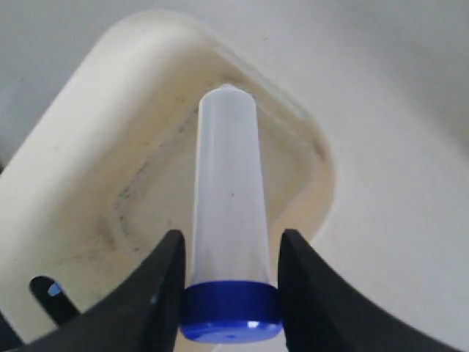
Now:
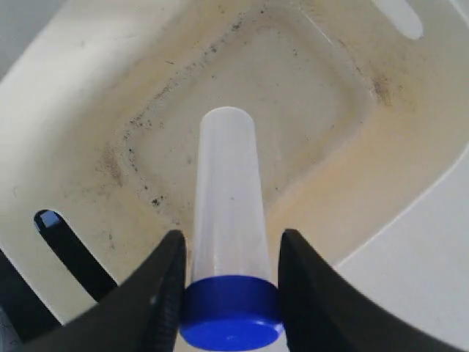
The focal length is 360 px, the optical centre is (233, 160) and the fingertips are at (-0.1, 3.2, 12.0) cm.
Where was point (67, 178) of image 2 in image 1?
[62, 248]
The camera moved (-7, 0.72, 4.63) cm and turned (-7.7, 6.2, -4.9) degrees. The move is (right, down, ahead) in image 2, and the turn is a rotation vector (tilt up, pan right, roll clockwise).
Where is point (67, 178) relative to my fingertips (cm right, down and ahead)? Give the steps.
Match in image 1: (62, 248)
Lens distortion: small
With the camera's turn undone = (62, 248) rotated by (7.7, -6.2, 4.9) degrees = (11, 185)
Shift in x = 11 - 67 = -56 px
Pixels from centre = 11 - 233 = -222 px
Depth = (focal length · move right - pixels from centre · move ahead) / shift = (360 · (-7) - (-222) · 4.63) / (-56) = (-2520 - (-1027.86)) / (-56) = -1492.14 / (-56) = 26.6 cm
Right of the camera ≈ -12.1 cm
Down from the camera ≈ 1.3 cm
Offset = (right, down, depth) - fingertips = (-12.1, 1.3, 26.6) - (-0.1, 3.2, 12.0) = (-12.0, -1.9, 14.6) cm
Between the fingers? no
